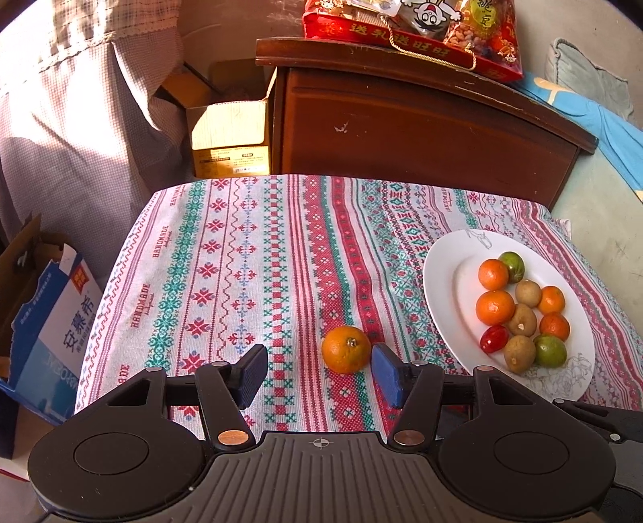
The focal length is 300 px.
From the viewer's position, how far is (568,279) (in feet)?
0.938

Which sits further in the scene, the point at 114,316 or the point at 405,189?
the point at 405,189

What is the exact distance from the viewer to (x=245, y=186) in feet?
0.972

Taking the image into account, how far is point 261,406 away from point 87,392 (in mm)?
122

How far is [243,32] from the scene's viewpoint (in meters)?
0.490

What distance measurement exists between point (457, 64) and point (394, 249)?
1.350 feet

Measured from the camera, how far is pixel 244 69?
0.557m

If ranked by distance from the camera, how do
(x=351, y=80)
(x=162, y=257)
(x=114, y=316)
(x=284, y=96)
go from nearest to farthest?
(x=114, y=316), (x=162, y=257), (x=351, y=80), (x=284, y=96)

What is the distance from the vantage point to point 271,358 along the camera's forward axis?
184mm

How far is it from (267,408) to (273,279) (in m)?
0.107

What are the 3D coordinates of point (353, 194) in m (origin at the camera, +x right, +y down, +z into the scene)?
(0.034, -0.091, 0.317)

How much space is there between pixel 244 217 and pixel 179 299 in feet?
0.363

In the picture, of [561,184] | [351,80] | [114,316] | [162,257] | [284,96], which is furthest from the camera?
[561,184]

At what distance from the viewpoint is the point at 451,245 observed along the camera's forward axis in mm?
273

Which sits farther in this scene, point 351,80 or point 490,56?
point 490,56

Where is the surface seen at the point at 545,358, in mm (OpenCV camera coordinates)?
(179, 64, 185)

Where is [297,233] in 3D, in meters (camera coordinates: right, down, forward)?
(-0.023, -0.041, 0.276)

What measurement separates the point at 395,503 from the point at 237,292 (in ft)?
0.659

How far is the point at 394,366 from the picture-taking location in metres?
0.105

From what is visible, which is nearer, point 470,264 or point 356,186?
point 470,264

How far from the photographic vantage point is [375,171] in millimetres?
342

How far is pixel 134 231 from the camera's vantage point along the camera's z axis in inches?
10.09

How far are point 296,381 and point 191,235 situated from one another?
0.547ft
